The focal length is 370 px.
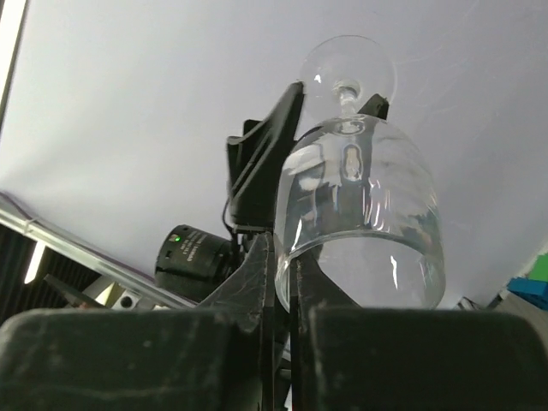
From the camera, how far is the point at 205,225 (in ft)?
2.383

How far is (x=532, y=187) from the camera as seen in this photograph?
60.9 cm

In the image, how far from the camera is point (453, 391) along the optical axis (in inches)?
1.17

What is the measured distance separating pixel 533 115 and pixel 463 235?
0.753 feet

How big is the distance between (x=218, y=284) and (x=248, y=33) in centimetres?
44.9

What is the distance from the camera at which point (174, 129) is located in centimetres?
66.9

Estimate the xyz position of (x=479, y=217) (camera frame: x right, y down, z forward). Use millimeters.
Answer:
(366, 22, 639)

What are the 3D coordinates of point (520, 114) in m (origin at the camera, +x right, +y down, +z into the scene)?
(0.399, -0.148, 0.576)

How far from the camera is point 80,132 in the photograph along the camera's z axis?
69.6 cm

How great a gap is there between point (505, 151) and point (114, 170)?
69.9cm

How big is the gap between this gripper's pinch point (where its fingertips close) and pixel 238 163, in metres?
0.127

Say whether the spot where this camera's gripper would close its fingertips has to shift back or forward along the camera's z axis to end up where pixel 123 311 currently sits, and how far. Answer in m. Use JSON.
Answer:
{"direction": "back", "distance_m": 0.114}

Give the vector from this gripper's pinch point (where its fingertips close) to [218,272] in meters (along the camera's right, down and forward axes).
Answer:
(-0.049, 0.037, 0.151)

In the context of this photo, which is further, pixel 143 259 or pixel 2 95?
pixel 2 95

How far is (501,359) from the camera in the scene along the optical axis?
0.031 meters

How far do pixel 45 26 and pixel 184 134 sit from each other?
28.6cm

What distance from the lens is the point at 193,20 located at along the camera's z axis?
0.601 m

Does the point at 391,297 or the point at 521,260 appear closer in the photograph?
the point at 391,297

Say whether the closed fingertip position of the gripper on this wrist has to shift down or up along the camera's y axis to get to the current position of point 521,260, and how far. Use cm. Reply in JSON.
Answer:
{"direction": "down", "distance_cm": 8.4}

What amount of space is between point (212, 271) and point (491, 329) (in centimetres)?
27.9

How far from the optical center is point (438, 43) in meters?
0.559

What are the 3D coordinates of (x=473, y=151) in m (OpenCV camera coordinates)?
(0.337, -0.090, 0.605)

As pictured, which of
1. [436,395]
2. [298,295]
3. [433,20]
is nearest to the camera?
[436,395]

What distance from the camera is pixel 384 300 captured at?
0.139 metres

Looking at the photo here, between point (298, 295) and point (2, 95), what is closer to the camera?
point (298, 295)

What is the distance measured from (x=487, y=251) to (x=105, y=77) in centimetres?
74.9

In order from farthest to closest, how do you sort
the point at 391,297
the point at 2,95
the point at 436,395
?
the point at 2,95 → the point at 391,297 → the point at 436,395
